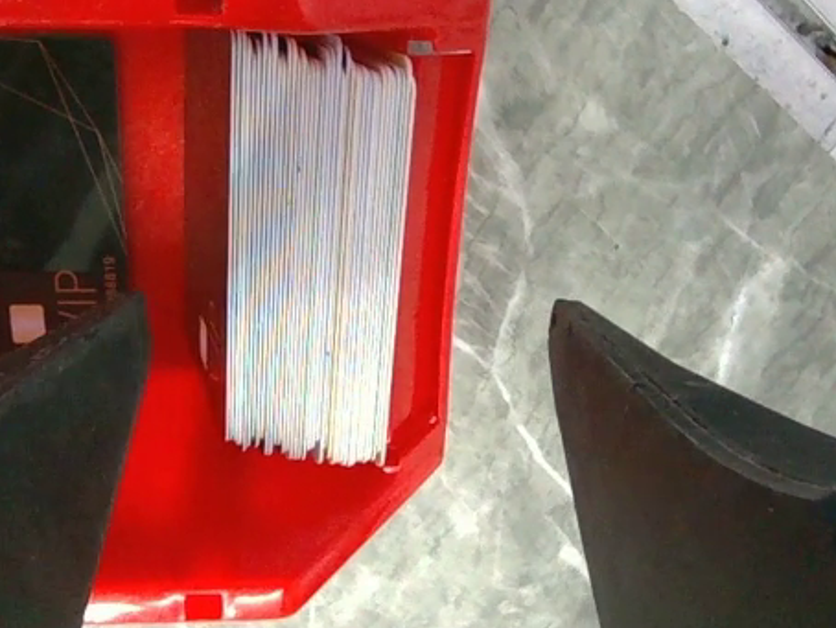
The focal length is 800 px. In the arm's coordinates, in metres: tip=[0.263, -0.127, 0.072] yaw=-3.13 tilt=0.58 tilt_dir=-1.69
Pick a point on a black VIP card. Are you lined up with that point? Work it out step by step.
Black VIP card: pixel (0, 102)
Spot straight below the gripper: (343, 299)
Gap right in the picture ≈ -0.078 m
Gap up in the picture ≈ 0.032 m
Picture right, in the arm's axes = (cos(yaw), sin(yaw)) = (cos(-3.13), sin(-3.13)) = (-1.000, -0.012)
Picture up, in the arm's axes = (-sin(yaw), cos(yaw)) = (0.012, -1.000)
Move = gap right × picture right + gap up × picture up = -0.078 × (-1.000, -0.012) + 0.032 × (0.012, -1.000) = (0.078, -0.031) m
New position = tip + move = (0.263, -0.127) + (0.078, -0.031) = (0.341, -0.158) m
Length of the move = √(0.078² + (-0.031)²) = 0.084 m
Lined up (within 0.02 m)? 0.084 ≥ 0.02, so no
